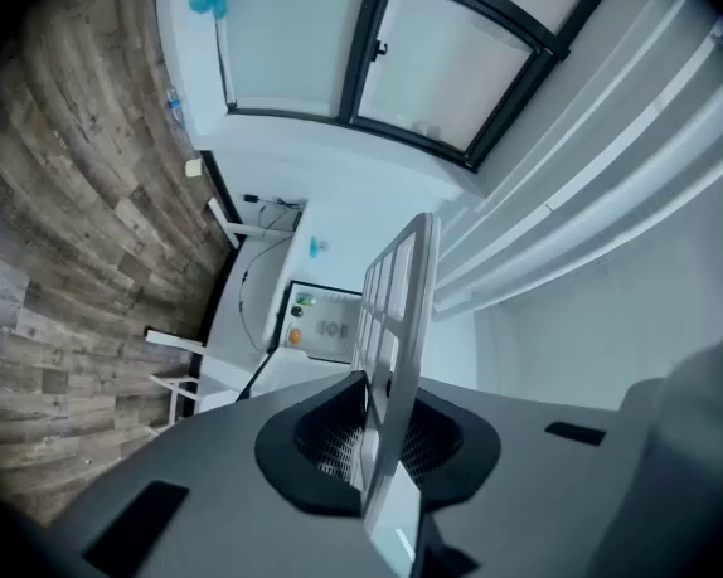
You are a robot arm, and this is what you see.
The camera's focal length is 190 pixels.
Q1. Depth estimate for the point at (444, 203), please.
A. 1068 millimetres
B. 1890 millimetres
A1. A.

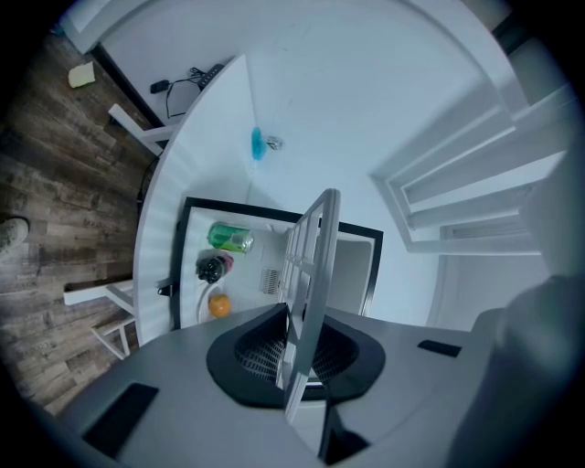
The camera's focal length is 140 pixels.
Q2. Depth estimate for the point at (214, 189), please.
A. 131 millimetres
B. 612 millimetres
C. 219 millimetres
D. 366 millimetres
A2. D.

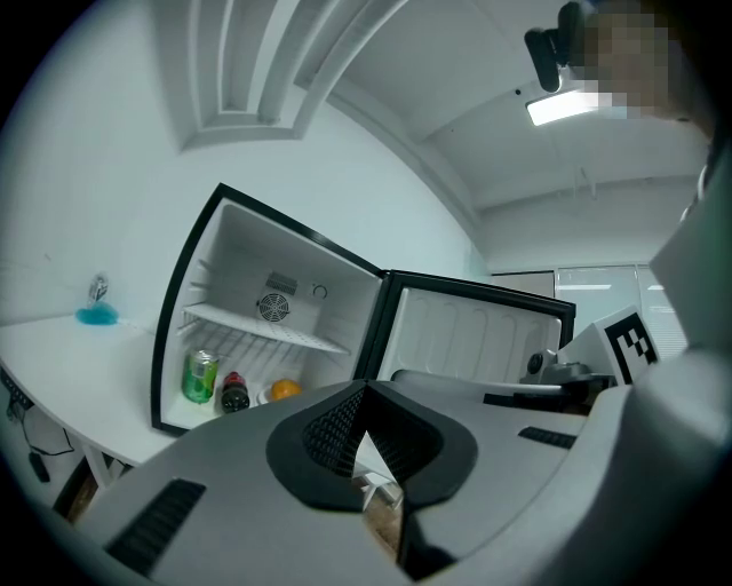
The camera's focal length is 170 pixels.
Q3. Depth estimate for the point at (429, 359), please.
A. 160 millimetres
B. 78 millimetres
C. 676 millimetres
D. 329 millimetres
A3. D.

